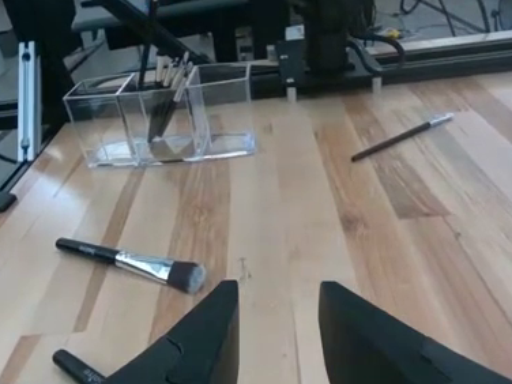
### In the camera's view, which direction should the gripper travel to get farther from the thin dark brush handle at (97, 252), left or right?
right

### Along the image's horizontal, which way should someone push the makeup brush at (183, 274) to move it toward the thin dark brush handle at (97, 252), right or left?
left

